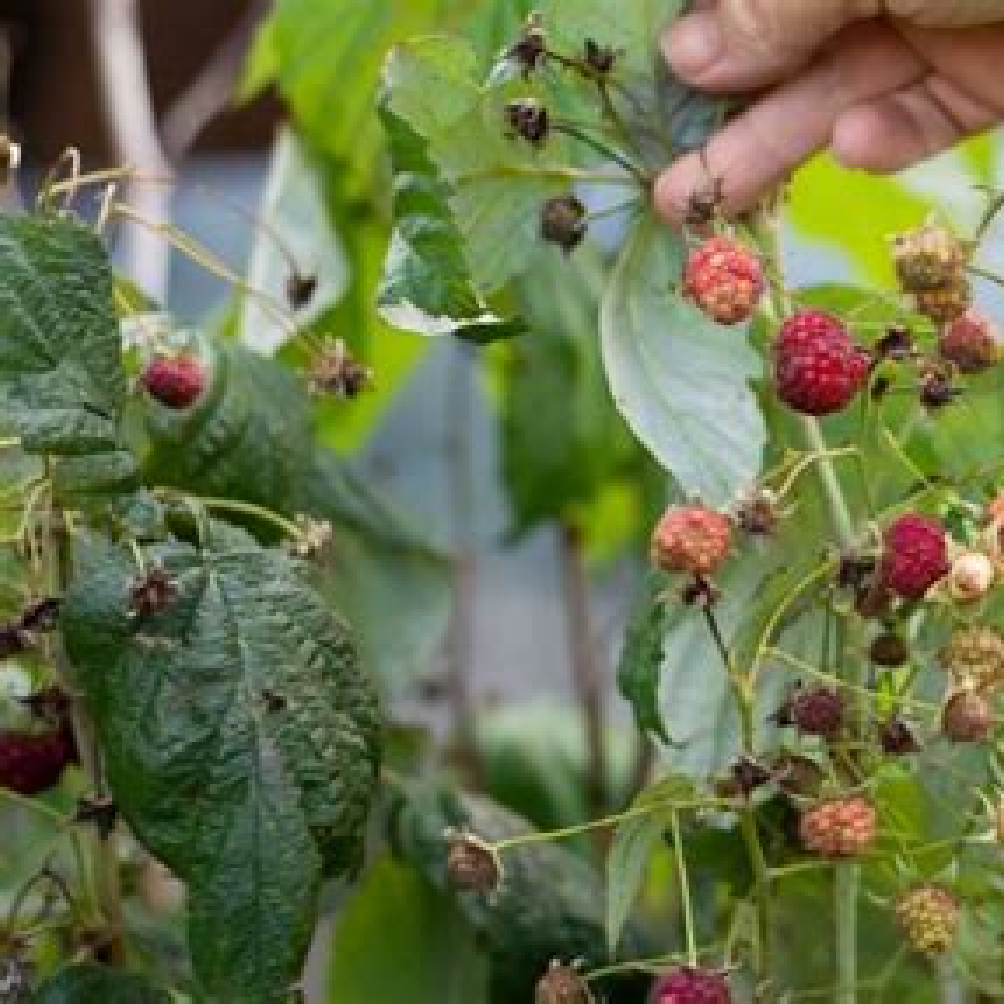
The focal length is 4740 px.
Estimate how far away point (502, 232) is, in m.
0.90
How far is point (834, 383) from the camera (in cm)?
81.7
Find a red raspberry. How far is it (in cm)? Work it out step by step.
Location: (816, 365)
Endpoints: (799, 313), (834, 411)
Apparent size = √((834 - 799)² + (411 - 313)²) = 104 px
Physical size ≈ 1.8 cm
Distance from the camera = focal length · physical size / apparent size = 4740 · 1.8 / 104 = 82.0 cm
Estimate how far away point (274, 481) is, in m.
0.93
